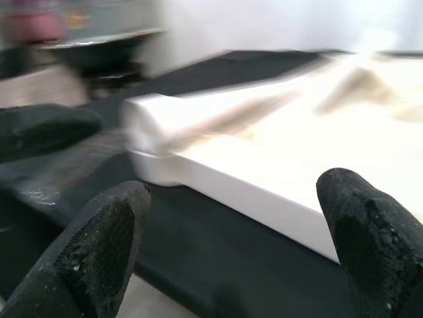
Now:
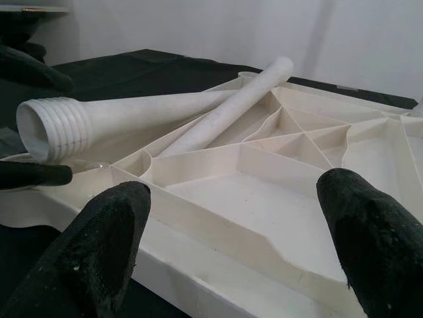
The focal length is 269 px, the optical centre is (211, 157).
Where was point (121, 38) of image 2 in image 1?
[207, 45]
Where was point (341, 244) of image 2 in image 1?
on the gripper
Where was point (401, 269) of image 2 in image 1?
on the gripper
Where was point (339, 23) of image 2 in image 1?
out of view
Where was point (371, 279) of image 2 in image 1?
on the gripper
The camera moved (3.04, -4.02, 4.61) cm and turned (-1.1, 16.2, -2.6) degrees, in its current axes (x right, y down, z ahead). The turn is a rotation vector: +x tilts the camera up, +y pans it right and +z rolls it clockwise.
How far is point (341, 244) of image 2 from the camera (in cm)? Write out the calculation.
Match in image 1: it moves with the camera, so can't triangulate
Estimated depth: about 8.2 cm
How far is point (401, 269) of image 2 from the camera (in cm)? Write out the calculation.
Match in image 1: it moves with the camera, so can't triangulate
Estimated depth: about 5.9 cm
